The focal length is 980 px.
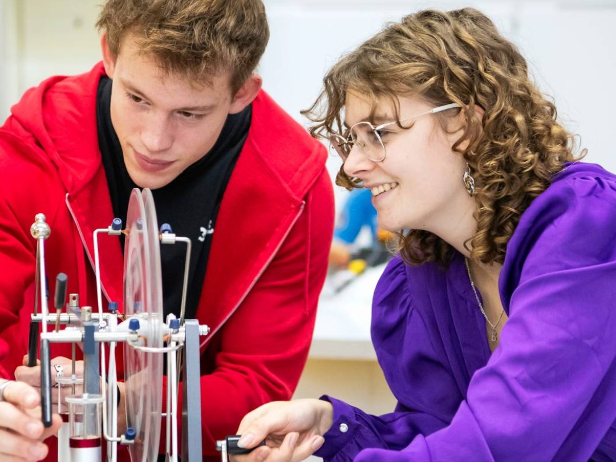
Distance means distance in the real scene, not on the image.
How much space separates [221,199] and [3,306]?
33cm

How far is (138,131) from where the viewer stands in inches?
49.7

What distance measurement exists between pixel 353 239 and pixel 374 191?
10.7 feet

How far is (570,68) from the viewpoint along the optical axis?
502 centimetres

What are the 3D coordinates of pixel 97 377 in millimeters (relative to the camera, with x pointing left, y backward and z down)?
(188, -882, 132)

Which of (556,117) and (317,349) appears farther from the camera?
(317,349)

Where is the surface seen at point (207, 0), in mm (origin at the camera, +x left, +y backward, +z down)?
(124, -1208, -284)

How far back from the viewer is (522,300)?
99 cm

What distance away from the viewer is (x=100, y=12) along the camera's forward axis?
1316mm

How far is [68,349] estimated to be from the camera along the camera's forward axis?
115 cm

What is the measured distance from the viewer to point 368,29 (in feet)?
16.9

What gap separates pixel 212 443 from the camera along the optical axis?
1.31 meters

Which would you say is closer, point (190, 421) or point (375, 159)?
point (190, 421)

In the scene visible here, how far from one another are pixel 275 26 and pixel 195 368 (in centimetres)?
446

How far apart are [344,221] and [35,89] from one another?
3207mm

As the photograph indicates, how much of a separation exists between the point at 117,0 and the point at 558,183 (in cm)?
60

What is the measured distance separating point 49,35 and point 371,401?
2939 millimetres

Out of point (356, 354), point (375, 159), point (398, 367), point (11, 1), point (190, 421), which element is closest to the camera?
point (190, 421)

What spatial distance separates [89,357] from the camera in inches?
34.0

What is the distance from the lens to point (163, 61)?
119 cm

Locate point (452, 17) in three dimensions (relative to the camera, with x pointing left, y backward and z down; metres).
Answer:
(-0.17, -1.18, -0.26)

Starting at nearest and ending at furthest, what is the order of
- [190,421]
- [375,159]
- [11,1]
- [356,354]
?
[190,421] < [375,159] < [356,354] < [11,1]

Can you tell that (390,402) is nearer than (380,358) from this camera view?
No
